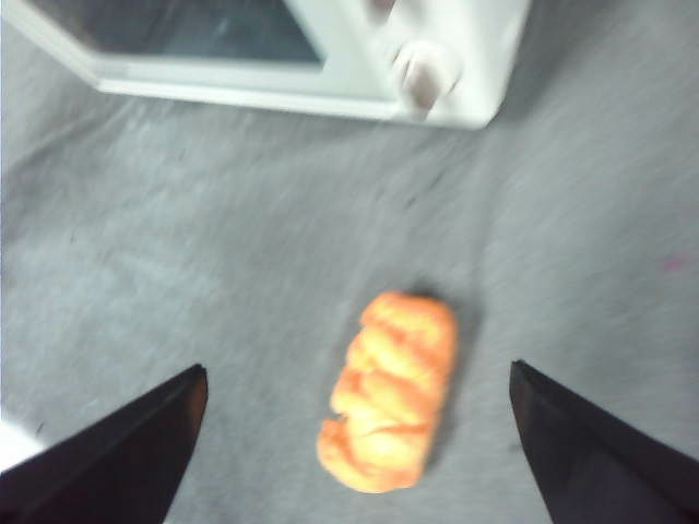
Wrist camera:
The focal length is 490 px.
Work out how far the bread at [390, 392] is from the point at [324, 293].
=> Approx. 10.0 cm
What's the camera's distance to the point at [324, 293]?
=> Approx. 33.1 cm
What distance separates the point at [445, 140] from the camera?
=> Approx. 33.9 cm
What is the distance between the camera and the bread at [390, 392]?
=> Approx. 25.1 cm
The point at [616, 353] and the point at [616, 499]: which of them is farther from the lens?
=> The point at [616, 353]
